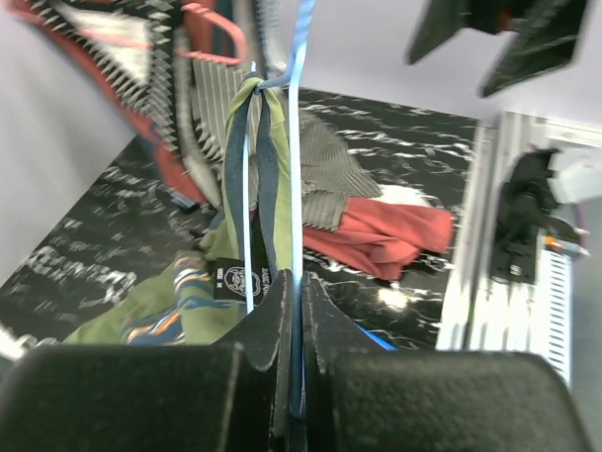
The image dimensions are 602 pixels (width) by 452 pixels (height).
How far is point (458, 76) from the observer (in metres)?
0.793

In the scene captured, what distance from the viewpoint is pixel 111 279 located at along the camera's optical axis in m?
0.649

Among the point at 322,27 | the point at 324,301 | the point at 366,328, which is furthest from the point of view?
the point at 322,27

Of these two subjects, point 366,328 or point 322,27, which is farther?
point 322,27

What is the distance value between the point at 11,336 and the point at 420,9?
898 mm

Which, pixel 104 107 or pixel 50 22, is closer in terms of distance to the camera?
pixel 50 22

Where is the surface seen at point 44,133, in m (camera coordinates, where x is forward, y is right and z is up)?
(0.659, -0.437, 0.159)

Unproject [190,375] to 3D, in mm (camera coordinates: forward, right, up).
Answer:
(32, -9, -13)

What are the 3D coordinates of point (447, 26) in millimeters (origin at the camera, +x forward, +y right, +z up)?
(369, 141, 192)

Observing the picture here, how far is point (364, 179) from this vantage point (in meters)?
0.716

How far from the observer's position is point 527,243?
0.612m

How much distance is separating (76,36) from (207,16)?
9.37 inches

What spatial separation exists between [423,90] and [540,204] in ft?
1.332

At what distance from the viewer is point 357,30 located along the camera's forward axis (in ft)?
2.602

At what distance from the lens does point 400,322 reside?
568mm

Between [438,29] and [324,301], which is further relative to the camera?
[438,29]

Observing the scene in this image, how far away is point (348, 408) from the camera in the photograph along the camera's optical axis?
0.032 metres

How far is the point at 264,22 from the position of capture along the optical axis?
1.752 ft

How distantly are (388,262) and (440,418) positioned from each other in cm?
57.1

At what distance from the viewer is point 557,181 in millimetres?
506

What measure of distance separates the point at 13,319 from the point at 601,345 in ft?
2.915

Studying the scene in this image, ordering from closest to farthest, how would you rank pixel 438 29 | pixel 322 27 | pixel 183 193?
pixel 438 29 → pixel 183 193 → pixel 322 27

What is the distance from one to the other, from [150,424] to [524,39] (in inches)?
13.90
